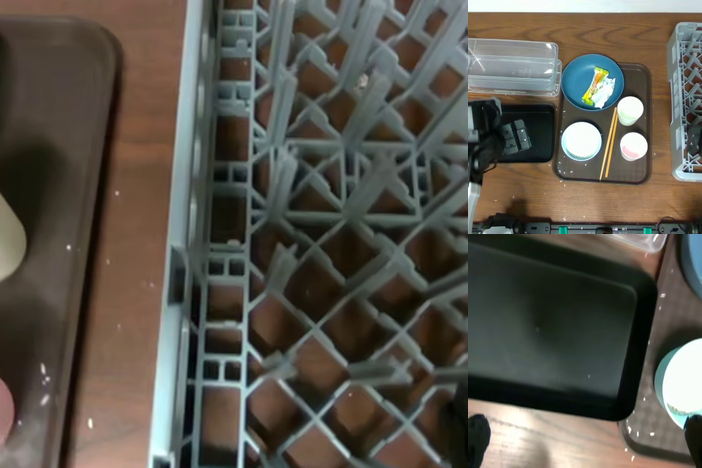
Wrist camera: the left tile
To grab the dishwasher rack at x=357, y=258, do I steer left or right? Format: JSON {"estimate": "right"}
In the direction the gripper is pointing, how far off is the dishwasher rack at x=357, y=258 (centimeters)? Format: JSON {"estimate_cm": 21.8}
